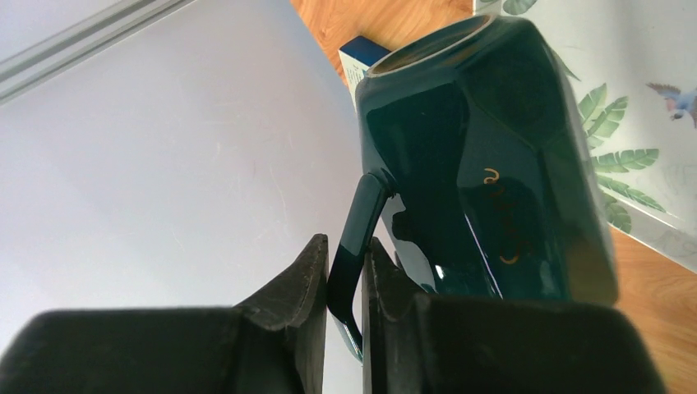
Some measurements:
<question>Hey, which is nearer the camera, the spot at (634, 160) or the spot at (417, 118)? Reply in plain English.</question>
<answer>Checking the spot at (634, 160) against the spot at (417, 118), the one with less depth is the spot at (417, 118).</answer>
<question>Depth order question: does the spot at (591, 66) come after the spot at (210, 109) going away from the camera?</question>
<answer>no</answer>
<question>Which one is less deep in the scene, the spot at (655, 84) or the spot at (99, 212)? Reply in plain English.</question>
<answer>Of the spot at (99, 212) and the spot at (655, 84), the one nearer the lens is the spot at (655, 84).</answer>
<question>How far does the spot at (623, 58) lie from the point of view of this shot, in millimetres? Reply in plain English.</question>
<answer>The spot at (623, 58) lies at roughly 200 mm from the camera.</answer>
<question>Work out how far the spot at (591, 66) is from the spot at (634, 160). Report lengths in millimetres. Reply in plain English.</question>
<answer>The 3D distance between the spot at (591, 66) and the spot at (634, 160) comes to 72 mm.</answer>
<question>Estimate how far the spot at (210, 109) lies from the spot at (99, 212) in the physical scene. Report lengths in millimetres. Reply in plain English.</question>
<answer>The spot at (210, 109) lies at a distance from the spot at (99, 212) of about 216 mm.</answer>
